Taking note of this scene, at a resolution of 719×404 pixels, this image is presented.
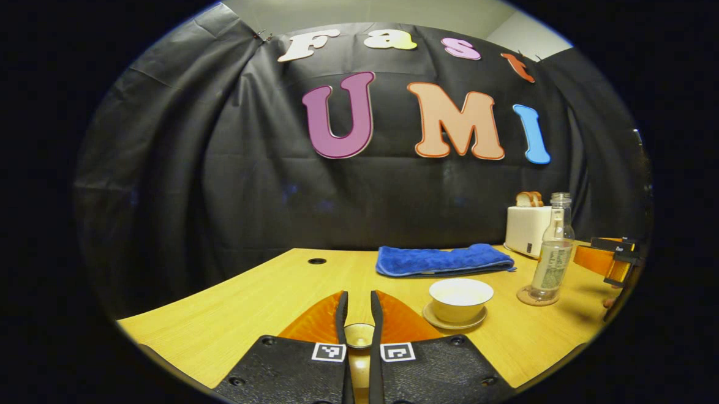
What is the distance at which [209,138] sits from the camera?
46.3cm

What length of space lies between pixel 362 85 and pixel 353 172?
31.6 cm

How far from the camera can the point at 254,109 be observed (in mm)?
580

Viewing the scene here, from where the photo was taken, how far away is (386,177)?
608mm

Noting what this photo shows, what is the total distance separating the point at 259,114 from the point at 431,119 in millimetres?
607

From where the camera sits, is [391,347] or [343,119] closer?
[391,347]

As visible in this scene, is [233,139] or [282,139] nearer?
[233,139]

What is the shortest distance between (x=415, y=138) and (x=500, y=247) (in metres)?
0.522

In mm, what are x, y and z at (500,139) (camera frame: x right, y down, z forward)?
(512, -262, 546)

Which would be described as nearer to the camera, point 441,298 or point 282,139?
point 441,298

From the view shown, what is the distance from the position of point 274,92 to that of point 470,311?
3.040 feet

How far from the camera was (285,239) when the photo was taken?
2.146ft

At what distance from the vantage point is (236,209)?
1.805ft

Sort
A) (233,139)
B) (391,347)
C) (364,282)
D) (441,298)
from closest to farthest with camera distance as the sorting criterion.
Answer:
(391,347) < (441,298) < (364,282) < (233,139)

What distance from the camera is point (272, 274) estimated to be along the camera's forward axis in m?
0.402

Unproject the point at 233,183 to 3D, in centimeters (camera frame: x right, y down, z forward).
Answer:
(-40.7, -7.2, 54.0)

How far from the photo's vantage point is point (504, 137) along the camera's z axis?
54.3 cm

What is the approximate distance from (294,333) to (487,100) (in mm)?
876

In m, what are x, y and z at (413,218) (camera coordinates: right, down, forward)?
(0.172, 0.058, 0.608)

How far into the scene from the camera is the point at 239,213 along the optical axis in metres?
0.559

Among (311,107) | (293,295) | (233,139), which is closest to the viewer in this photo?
(293,295)

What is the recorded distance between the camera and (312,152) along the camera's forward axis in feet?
2.096

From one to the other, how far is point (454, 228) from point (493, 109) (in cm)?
54.6
